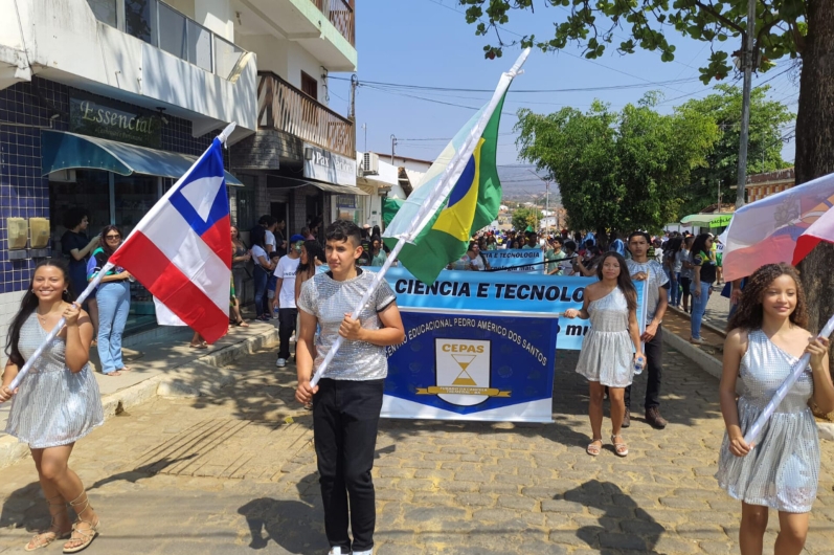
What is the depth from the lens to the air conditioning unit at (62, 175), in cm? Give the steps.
Opposite edges: (48, 175), (76, 175)
Physical span parallel to the image plane ≈ 36.1 cm
Apparent span = 76 - 48 = 28 px
Focal length ≈ 620 px
Depth = focal length * physical span / apparent span = 620 * 36.1 / 28 = 799.4 cm
